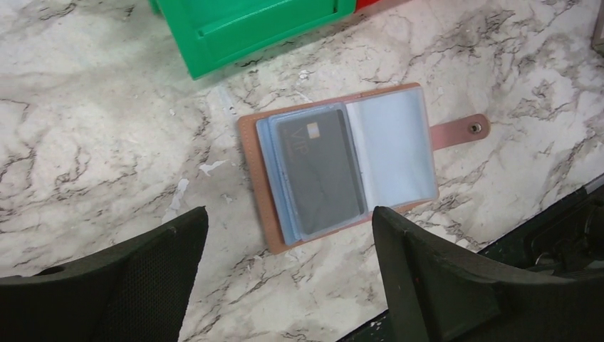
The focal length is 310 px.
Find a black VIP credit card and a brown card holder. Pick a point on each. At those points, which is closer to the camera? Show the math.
Black VIP credit card: at (315, 139), depth ≈ 23.0 cm
Brown card holder: at (466, 130), depth ≈ 28.6 cm
Depths: 23.0 < 28.6
Closer to the camera: black VIP credit card
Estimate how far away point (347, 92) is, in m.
0.248
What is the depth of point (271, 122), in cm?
21.8
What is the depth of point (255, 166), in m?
0.222
